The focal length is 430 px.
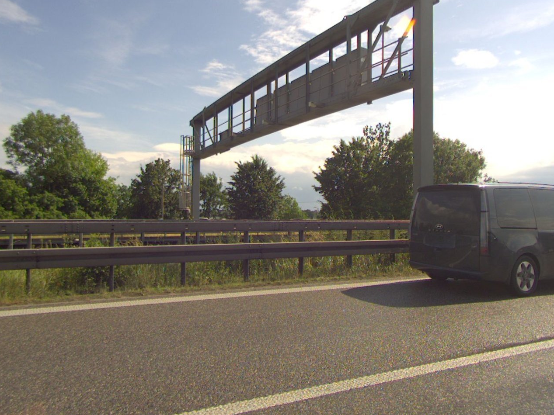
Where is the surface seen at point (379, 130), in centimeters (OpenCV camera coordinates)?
(1041, -757, 4472)

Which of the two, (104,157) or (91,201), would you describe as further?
(104,157)

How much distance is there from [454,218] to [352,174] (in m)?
33.6

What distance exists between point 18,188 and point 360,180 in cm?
2909

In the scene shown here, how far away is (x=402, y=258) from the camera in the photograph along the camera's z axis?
850cm

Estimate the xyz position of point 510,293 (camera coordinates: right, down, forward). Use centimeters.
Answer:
(395, 141, 760)

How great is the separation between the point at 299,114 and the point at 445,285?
11251 mm

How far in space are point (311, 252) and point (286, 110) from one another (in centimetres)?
1035

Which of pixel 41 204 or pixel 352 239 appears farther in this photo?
pixel 41 204

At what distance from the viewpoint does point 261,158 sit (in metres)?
45.1

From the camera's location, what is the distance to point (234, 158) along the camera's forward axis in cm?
4649

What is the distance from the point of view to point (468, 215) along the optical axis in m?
7.46

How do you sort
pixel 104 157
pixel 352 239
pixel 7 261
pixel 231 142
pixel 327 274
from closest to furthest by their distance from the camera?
pixel 7 261
pixel 327 274
pixel 352 239
pixel 231 142
pixel 104 157

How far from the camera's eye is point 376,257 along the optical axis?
10.7m

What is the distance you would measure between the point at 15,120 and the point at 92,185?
684 cm

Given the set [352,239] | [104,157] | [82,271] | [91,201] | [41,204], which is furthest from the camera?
[104,157]

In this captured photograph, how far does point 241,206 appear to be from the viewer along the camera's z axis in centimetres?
4349

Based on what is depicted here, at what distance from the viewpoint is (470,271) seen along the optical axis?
7.34 meters

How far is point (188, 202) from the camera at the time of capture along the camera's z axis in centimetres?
2976

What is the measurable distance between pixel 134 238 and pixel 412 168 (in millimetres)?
8102

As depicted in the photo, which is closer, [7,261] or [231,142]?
[7,261]

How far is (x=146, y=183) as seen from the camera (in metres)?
41.9

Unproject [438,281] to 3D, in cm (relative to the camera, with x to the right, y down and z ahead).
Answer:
(318, 140, 875)
